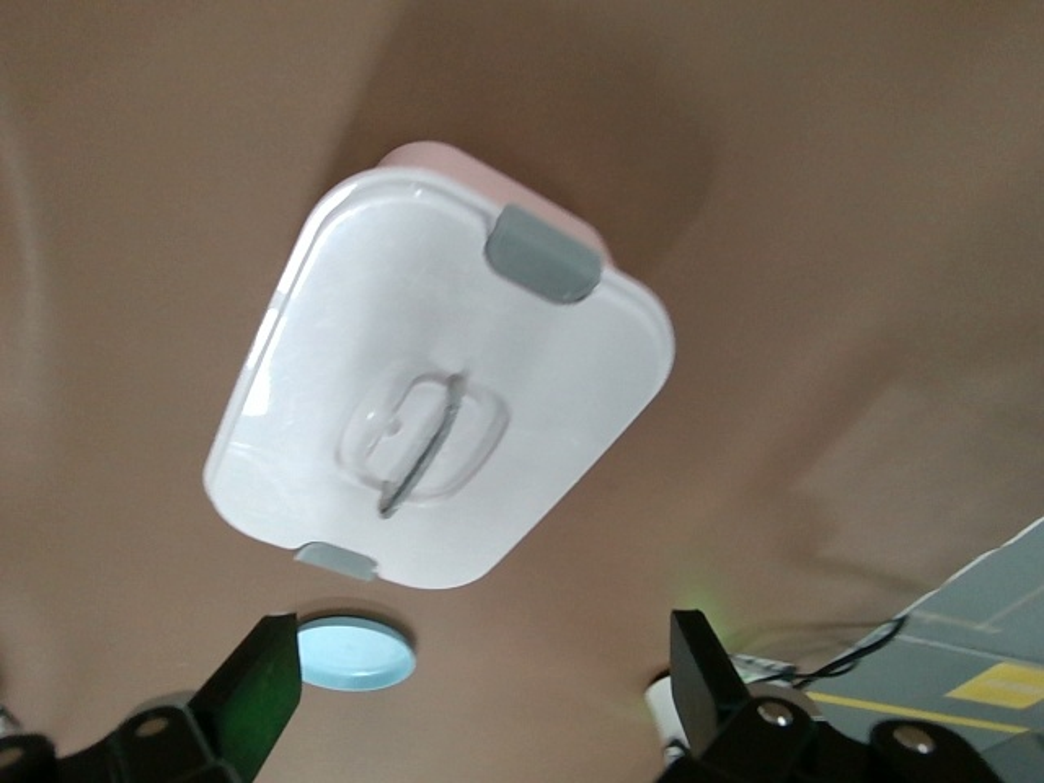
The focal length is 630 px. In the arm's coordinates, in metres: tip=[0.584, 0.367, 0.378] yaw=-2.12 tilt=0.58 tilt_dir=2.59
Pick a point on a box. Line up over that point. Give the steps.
Box: at (439, 384)
Going straight down, the gripper lands at: (500, 238)
Gap right in the image ≈ -0.041 m
Gap up in the image ≈ -0.099 m
Image right, in the arm's axes = (cos(yaw), sin(yaw)) = (cos(-2.12), sin(-2.12)) = (-0.522, -0.853)
Image up, in the arm's axes = (-sin(yaw), cos(yaw)) = (0.853, -0.522)
Move = gap right × image right + gap up × image up = -0.041 × (-0.522, -0.853) + (-0.099) × (0.853, -0.522) = (-0.063, 0.087) m
New position = tip + move = (0.584, 0.367) + (-0.063, 0.087) = (0.521, 0.454) m
Length of the move = √((-0.063)² + 0.087²) = 0.107 m
Lined up before moving (within 0.02 m)? 0.107 ≥ 0.02, so no
